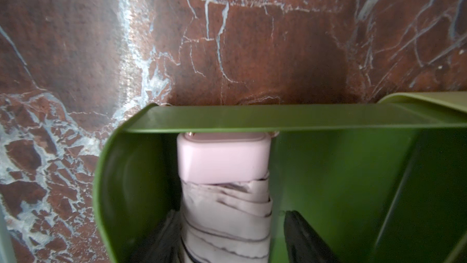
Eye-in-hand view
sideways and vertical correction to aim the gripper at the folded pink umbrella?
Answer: Left 0.4 cm and up 0.6 cm.
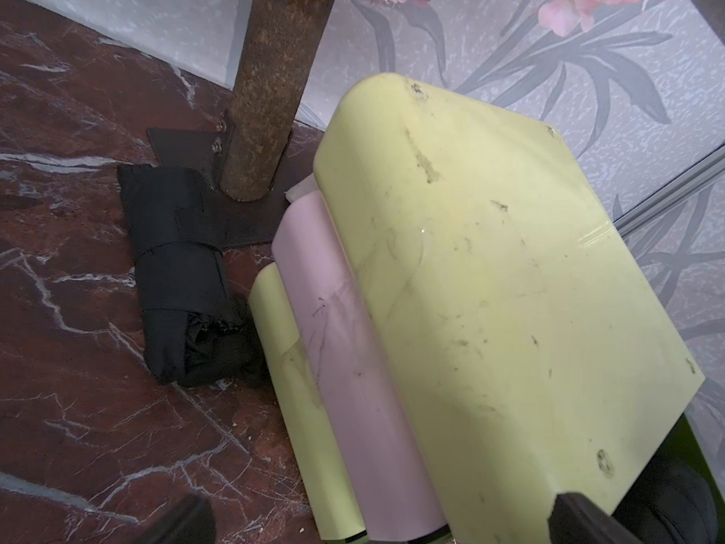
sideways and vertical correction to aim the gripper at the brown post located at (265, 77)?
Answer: Left 9.0 cm and up 11.5 cm.
